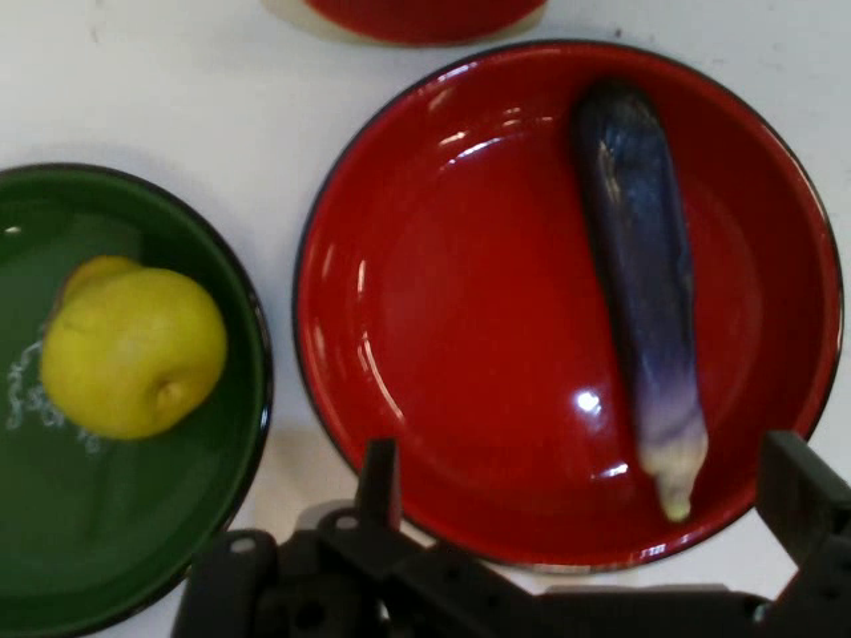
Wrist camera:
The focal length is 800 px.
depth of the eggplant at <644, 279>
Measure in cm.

about 36.6 cm

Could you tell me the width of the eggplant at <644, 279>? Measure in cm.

about 3.9 cm

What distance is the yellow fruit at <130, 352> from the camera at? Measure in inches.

about 13.6 in

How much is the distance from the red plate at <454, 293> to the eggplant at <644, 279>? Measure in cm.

about 9.1 cm

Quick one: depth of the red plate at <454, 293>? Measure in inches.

about 15.6 in

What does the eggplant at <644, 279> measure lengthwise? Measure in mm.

about 193 mm

